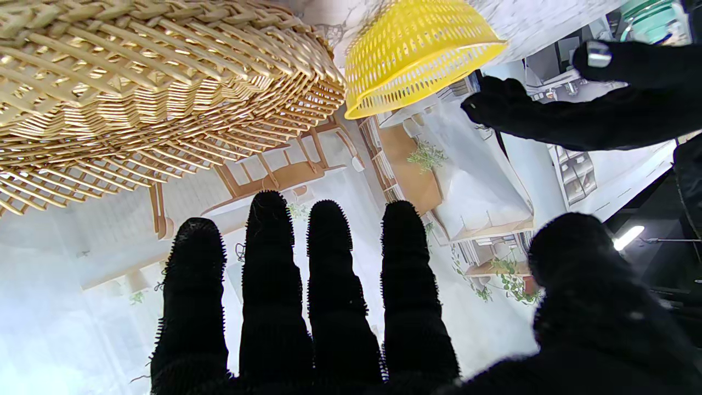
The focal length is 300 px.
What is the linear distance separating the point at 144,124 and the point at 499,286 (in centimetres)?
125.0

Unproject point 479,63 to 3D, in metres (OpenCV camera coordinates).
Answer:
(0.166, -0.166, 0.364)

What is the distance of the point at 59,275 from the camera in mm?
512

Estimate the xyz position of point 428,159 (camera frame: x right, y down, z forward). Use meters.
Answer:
(0.322, -0.153, 1.136)

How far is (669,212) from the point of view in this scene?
3630 mm

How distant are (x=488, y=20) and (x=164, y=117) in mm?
443

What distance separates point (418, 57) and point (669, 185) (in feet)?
17.563

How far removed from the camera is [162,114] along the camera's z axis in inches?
11.70

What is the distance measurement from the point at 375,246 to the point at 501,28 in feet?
1.900

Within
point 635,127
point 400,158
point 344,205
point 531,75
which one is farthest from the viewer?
point 531,75

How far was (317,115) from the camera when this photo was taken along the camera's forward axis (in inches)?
12.87

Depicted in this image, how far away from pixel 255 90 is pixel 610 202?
9.554ft

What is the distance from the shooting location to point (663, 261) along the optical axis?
11.426ft

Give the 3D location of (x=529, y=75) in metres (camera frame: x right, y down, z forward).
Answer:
(1.332, -0.895, 2.131)

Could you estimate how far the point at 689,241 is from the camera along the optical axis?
11.393ft

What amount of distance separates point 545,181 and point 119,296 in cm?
205.7

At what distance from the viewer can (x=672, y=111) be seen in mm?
186

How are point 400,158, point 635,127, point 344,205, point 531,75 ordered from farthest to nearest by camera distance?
point 531,75
point 400,158
point 344,205
point 635,127

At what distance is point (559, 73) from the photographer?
2.338m

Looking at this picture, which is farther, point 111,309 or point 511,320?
point 511,320

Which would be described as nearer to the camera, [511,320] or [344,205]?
[344,205]

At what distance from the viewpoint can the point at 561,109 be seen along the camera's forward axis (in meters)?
0.215

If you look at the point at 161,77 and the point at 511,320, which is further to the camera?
the point at 511,320
